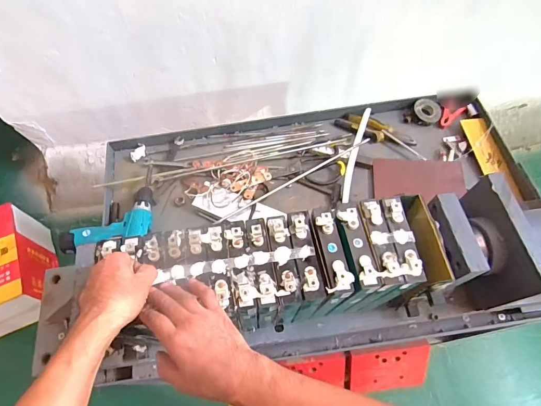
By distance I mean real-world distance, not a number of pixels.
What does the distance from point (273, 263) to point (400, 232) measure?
0.197 meters

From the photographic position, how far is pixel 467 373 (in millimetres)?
1400

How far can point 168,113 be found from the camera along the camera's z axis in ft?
4.682

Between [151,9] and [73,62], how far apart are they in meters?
0.354

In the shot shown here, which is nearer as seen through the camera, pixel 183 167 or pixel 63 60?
pixel 183 167

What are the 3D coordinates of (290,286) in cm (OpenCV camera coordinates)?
(2.7, 11.7, 49.5)

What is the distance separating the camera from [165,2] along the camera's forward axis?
1.059m

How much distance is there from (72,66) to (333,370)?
1408 mm

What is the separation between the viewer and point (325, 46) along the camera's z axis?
4.238 ft

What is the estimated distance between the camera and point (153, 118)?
4.656 feet

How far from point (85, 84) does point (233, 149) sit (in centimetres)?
71.8

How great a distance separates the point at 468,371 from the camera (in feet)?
4.591

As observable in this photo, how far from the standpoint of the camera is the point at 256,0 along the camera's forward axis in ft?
3.583

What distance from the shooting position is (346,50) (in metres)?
1.332

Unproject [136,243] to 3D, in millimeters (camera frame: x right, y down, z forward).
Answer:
(-209, 63, 525)

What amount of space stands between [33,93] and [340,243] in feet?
4.372

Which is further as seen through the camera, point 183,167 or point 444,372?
point 444,372

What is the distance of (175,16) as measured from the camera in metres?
1.101

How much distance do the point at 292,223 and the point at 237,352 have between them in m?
0.210

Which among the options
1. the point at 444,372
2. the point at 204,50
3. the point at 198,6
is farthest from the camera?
the point at 444,372

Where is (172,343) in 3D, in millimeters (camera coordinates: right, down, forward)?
(-114, 163, 397)

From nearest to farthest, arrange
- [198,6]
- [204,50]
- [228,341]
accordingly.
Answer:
1. [228,341]
2. [198,6]
3. [204,50]

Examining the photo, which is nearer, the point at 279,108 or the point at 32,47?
the point at 32,47
